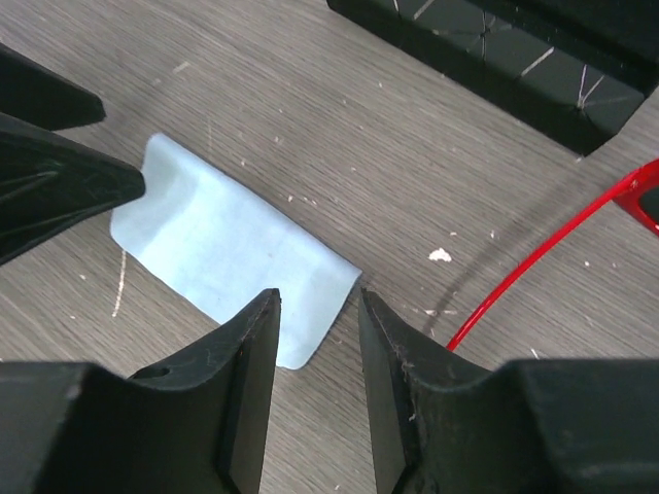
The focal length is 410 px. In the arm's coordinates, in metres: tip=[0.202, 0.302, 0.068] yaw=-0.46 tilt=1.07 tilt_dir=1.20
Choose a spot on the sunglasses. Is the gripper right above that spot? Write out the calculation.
Sunglasses: pixel (643, 177)
Spot straight below the gripper: (336, 307)
Error right in the image ~ 0.130 m
Error up in the image ~ 0.049 m
Image right, in the arm's axes = (cos(yaw), sin(yaw)) = (cos(-0.46), sin(-0.46)) = (0.896, -0.444)
Image up, in the arm's axes = (-sin(yaw), cos(yaw)) = (0.444, 0.896)
Move = error right * image right + error up * image up = 0.130 * (0.896, -0.444) + 0.049 * (0.444, 0.896) = (0.138, -0.014) m
Goal = tip + move = (0.202, 0.302) + (0.138, -0.014) = (0.340, 0.288) m
Distance to move = sqrt(0.138**2 + (-0.014)**2) = 0.139 m
Lined up (within 0.02 m)? 0.139 >= 0.02, so no
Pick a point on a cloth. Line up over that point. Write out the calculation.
Cloth: pixel (227, 247)
Spot straight below the gripper: (336, 307)
Error right in the image ~ -0.059 m
Error up in the image ~ 0.032 m
Image right, in the arm's axes = (cos(yaw), sin(yaw)) = (cos(-0.46), sin(-0.46)) = (0.896, -0.444)
Image up, in the arm's axes = (-sin(yaw), cos(yaw)) = (0.444, 0.896)
Move = error right * image right + error up * image up = -0.059 * (0.896, -0.444) + 0.032 * (0.444, 0.896) = (-0.039, 0.055) m
Goal = tip + move = (0.202, 0.302) + (-0.039, 0.055) = (0.163, 0.357) m
Distance to move = sqrt((-0.039)**2 + 0.055**2) = 0.067 m
Lined up before the move (within 0.02 m)? 0.067 >= 0.02, so no
